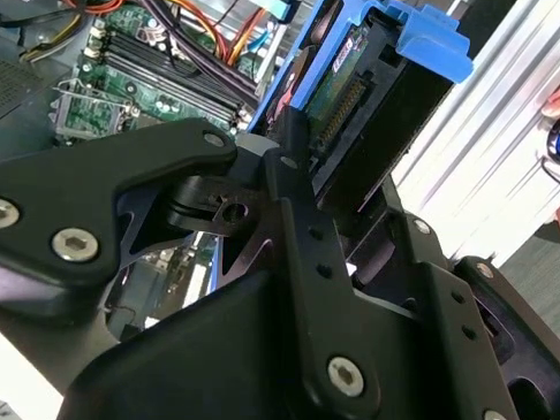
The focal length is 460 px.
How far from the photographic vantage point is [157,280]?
492mm

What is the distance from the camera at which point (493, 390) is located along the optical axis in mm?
74

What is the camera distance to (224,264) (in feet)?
0.377

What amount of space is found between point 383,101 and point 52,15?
0.374m

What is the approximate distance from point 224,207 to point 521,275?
1800mm

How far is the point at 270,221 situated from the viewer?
0.316 ft

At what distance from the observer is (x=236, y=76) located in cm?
35.1

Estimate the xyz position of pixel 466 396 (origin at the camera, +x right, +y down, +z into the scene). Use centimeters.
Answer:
(2.9, 2.9, 7.1)

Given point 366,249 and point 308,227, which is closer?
point 308,227

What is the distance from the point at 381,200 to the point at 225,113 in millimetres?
333

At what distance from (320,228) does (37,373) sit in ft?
0.177

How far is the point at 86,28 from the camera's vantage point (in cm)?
40.8

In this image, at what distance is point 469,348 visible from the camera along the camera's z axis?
8.1 cm

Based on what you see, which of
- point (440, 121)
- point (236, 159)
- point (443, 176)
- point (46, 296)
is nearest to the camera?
point (46, 296)

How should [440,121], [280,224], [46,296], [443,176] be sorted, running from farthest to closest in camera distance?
[443,176] > [440,121] > [280,224] > [46,296]

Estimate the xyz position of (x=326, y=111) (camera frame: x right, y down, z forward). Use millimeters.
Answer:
(13, -28, 129)

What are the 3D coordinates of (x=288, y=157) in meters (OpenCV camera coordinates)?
(0.002, -0.014, 0.117)

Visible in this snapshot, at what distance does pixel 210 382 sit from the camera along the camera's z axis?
6.3 cm

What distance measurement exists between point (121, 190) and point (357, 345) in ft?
0.159

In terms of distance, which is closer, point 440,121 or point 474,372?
point 474,372

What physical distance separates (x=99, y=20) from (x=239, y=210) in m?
0.363

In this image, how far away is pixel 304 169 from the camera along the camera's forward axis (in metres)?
0.114

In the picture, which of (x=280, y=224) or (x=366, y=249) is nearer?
(x=280, y=224)
